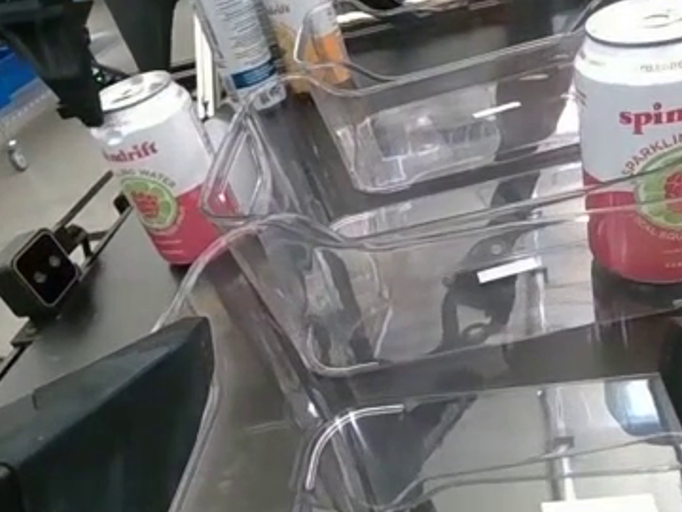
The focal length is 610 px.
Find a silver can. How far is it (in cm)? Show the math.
Position in the image: (224, 4)
Opposite edges: (211, 44), (262, 25)
Apparent size = sqrt((262 - 211)^2 + (44 - 25)^2) = 54 px
Actual size ≈ 5.3 cm
Distance = focal length * actual size / apparent size = 610 * 5.3 / 54 = 59.9 cm
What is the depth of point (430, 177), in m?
0.444
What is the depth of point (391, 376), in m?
0.301
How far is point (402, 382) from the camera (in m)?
0.297
